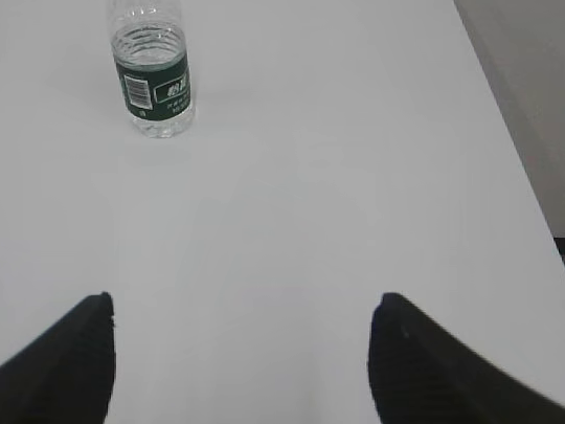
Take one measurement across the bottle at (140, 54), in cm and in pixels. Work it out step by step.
Real size ≈ 5.7 cm
Edges: (113, 58), (186, 49)
Apparent size = √((186 - 113)² + (58 - 49)²) = 74 px
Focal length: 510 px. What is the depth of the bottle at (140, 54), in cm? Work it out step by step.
Depth = focal length · real size / apparent size = 510 · 5.7 / 74 = 39.3 cm
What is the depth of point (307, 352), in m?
0.33
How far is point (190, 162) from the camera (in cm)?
43.9
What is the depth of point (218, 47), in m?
0.54
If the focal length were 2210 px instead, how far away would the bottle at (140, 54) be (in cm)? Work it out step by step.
Depth = focal length · real size / apparent size = 2210 · 5.7 / 74 = 170.2 cm
